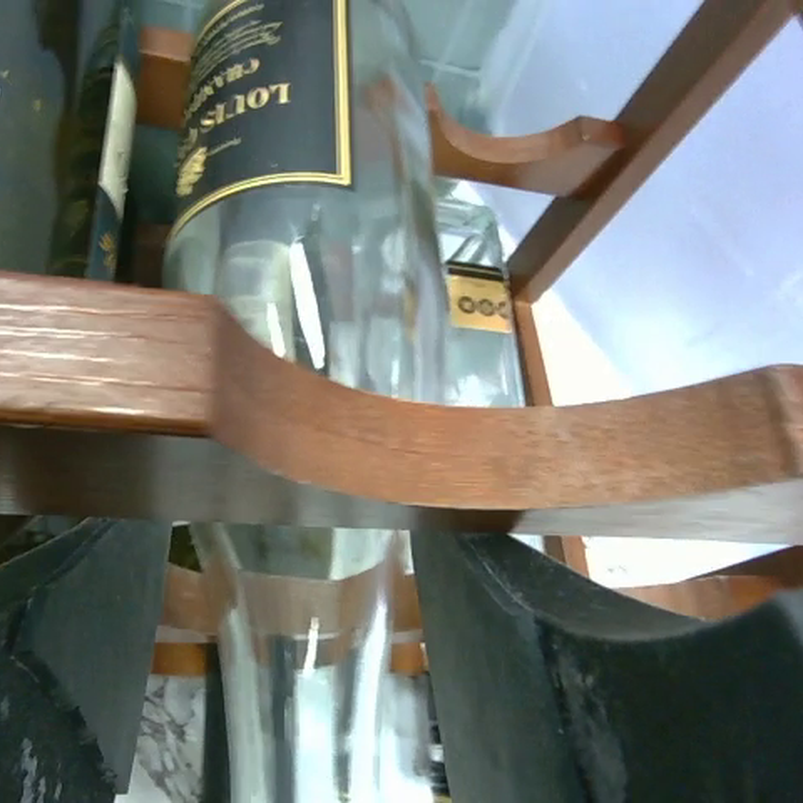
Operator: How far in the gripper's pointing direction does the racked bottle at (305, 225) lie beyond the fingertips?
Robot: around 0.050 m
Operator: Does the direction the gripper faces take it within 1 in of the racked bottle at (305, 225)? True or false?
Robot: false
